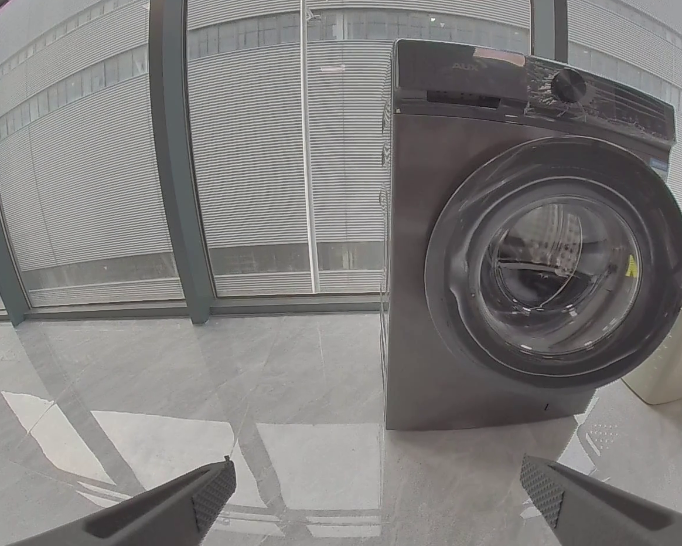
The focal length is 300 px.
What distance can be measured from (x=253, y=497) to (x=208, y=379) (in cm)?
48.3

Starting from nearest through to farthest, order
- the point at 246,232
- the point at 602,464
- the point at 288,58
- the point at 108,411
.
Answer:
the point at 602,464 → the point at 108,411 → the point at 288,58 → the point at 246,232

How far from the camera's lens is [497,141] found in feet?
1.441

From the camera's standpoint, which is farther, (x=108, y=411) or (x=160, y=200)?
(x=160, y=200)

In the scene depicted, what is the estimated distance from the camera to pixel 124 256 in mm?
1353

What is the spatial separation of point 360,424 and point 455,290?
46.4 centimetres

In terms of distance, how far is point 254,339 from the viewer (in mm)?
1174

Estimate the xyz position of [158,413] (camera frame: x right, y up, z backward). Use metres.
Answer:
(-0.567, -0.408, -0.793)

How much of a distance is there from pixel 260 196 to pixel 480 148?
985 millimetres

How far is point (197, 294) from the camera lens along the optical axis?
126.9cm

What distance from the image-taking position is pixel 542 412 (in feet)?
2.113

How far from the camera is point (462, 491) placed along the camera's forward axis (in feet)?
1.719

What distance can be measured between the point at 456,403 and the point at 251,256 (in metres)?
1.049

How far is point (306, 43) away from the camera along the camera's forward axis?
1028 mm

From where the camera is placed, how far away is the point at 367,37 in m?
1.006

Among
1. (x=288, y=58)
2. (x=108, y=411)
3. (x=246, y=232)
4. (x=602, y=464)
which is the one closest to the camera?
(x=602, y=464)

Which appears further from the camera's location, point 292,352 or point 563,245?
point 292,352

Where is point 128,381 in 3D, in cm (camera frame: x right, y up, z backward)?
(-77.7, -36.5, -93.1)

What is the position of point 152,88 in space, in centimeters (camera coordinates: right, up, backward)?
(-70.7, 69.6, -96.1)

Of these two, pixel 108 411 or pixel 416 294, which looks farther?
pixel 108 411

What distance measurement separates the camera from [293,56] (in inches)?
41.23

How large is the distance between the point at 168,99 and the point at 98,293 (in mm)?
1096

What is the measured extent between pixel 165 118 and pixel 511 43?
136.9 cm
